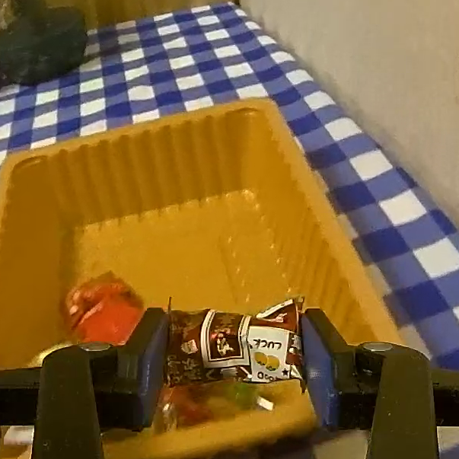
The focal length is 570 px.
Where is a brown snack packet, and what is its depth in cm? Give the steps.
Position in the image: (211, 344)
Edges: (231, 312), (234, 379)
Span in the image = sqrt((234 - 231)^2 + (379 - 312)^2) = 67 px
True span: about 1.7 cm
Distance = focal length * true span / span in the image = 570 * 1.7 / 67 = 14.5 cm
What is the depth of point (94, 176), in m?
0.428
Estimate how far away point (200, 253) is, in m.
0.401
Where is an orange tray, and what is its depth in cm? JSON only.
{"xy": [207, 206], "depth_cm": 44.1}
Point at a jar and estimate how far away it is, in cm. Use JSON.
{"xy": [38, 42], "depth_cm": 64.5}
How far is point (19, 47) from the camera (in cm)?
64.4
